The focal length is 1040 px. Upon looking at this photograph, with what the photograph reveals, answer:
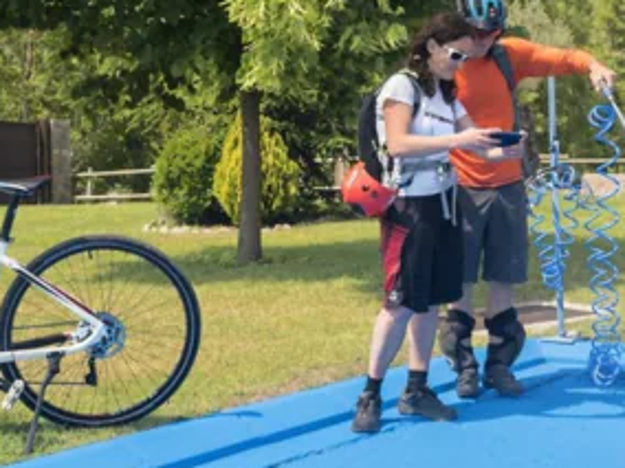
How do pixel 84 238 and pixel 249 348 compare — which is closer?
pixel 84 238

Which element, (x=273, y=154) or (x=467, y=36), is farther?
(x=273, y=154)

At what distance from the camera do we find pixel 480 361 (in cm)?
613

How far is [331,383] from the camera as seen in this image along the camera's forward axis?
5830 mm

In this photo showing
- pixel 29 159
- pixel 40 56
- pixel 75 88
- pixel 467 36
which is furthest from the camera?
pixel 40 56

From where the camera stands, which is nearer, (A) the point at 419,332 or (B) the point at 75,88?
(A) the point at 419,332

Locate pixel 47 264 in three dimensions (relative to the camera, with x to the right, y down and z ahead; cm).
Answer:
(-120, 14, 476)

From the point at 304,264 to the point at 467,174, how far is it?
22.4 feet

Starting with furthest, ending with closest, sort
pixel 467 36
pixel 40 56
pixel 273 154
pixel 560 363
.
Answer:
pixel 40 56 > pixel 273 154 > pixel 560 363 > pixel 467 36

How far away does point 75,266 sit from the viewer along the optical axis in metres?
4.87

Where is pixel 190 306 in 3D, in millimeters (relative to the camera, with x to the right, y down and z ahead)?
(-582, 345, 4992)

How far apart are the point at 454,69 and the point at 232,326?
383 cm

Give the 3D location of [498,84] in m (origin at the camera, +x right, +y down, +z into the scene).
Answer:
(0.95, -0.77, 5.27)

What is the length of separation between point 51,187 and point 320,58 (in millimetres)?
18615

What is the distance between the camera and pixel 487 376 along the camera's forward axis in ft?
18.1

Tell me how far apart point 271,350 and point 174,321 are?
1851 mm

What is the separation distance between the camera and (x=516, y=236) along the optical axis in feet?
17.5

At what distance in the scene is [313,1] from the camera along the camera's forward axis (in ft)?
29.3

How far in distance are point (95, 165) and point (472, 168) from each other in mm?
30414

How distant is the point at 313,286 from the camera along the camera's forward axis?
1018 centimetres

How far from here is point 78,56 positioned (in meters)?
11.5

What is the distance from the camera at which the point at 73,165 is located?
33927mm

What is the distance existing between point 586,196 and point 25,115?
2989 cm
